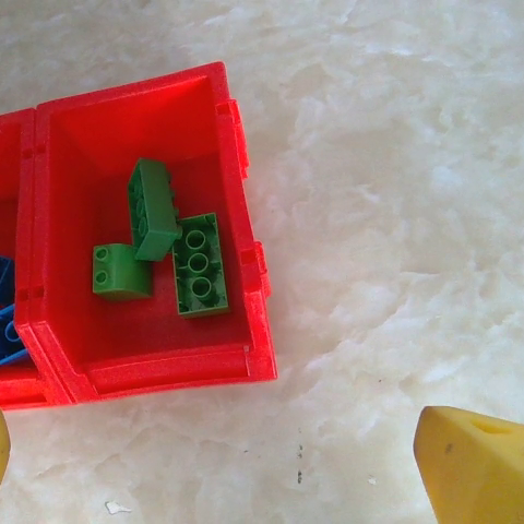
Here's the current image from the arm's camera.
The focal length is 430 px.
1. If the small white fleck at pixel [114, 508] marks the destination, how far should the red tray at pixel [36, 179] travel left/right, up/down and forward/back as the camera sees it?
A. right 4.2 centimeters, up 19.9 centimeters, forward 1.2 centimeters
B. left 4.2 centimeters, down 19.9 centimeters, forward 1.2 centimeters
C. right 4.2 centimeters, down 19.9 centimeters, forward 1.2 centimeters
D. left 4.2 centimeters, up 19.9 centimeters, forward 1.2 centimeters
C. right 4.2 centimeters, down 19.9 centimeters, forward 1.2 centimeters
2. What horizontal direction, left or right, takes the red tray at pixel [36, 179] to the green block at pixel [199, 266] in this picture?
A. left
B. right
B. right
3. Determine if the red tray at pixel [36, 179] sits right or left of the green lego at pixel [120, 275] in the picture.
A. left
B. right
A. left
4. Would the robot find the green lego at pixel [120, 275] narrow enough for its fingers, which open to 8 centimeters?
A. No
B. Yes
B. Yes
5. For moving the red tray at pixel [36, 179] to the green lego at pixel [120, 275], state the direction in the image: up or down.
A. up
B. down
B. down
